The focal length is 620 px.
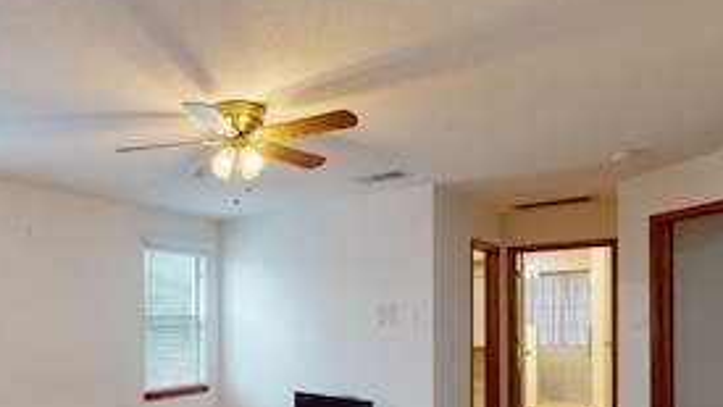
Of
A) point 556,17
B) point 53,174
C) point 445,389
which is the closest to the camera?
point 556,17

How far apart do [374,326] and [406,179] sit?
127cm

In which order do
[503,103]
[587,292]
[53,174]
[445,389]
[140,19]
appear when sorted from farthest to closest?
1. [587,292]
2. [445,389]
3. [53,174]
4. [503,103]
5. [140,19]

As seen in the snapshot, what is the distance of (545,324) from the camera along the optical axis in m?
9.12

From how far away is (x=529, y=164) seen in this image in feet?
15.8

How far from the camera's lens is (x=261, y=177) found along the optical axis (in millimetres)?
4683

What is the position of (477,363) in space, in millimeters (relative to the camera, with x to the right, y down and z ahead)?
(1252, 1927, 7771)

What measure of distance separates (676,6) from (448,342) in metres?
3.30

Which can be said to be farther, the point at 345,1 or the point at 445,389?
the point at 445,389

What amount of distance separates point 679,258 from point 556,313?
2976 millimetres

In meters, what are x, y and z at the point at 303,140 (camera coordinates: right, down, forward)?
(-0.39, -0.37, 3.93)

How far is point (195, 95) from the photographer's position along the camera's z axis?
2.92 m

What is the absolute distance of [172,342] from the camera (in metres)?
5.76

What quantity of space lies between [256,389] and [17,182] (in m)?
3.07

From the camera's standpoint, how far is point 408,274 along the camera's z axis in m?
5.32

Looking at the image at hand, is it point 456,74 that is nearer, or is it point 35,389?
point 456,74

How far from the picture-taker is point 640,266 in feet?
17.6

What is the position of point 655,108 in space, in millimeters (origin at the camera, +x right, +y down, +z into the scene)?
(1369, -417, 3818)

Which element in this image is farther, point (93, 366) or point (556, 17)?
point (93, 366)

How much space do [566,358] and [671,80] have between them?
6.12m

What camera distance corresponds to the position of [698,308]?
6181 millimetres

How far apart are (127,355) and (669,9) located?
4.37 metres

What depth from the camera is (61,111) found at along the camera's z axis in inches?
116
